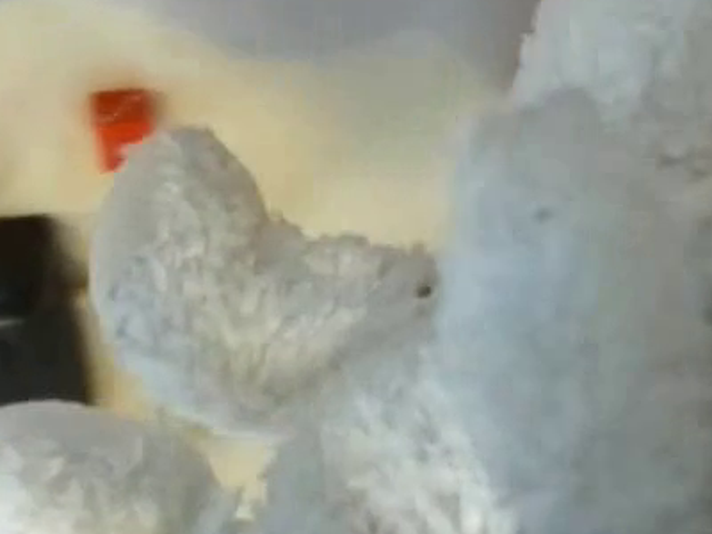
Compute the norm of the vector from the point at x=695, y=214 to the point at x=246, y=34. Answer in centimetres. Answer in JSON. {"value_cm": 19.4}
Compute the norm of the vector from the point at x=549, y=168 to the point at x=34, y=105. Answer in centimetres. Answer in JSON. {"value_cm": 21.2}
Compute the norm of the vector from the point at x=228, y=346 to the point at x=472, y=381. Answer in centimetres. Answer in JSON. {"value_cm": 4.7}
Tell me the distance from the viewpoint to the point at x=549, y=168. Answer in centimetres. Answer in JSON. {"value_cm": 17.2}
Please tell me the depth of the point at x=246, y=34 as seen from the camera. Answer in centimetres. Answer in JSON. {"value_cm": 34.6}
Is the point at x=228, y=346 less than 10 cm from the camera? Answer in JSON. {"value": false}
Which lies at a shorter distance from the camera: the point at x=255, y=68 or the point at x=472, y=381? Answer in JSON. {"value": "point at x=472, y=381"}
